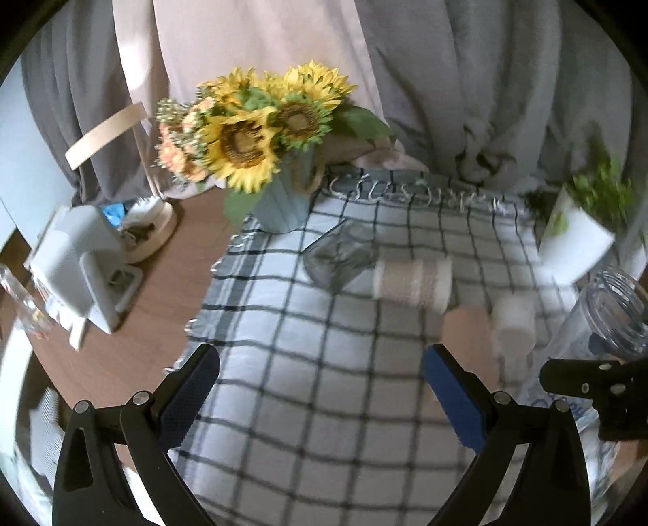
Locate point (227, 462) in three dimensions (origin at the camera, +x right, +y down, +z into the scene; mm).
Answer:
(-104, 209, 204)

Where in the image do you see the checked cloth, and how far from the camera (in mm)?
(324, 384), 261 mm

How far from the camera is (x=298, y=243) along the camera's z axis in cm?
40.3

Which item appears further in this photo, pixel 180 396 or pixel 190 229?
pixel 190 229

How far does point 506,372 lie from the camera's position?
238 millimetres

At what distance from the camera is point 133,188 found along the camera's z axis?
1.842 feet

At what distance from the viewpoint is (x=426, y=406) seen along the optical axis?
23.3cm

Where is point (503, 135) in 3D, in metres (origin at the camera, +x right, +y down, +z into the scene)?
(0.320, -0.245, 0.297)

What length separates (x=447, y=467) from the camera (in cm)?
18.3

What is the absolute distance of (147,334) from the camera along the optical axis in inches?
12.41

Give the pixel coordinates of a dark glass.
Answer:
[338, 257]

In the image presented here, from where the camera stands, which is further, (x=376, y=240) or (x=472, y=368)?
(x=376, y=240)

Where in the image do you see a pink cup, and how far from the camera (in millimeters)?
[466, 336], 221 millimeters

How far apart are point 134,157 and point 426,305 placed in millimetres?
822

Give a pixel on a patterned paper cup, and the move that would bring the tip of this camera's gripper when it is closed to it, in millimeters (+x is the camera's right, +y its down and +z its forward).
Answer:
[413, 283], offset (107, -25, 144)

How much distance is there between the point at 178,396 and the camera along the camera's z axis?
0.225 ft

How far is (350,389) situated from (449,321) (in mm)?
135

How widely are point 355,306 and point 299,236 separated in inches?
6.30

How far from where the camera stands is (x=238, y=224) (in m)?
0.279

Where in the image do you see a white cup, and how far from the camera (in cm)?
[512,324], 22.0 cm

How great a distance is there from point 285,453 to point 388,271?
24.0cm

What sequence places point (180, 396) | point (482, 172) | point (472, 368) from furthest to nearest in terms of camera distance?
point (482, 172)
point (472, 368)
point (180, 396)
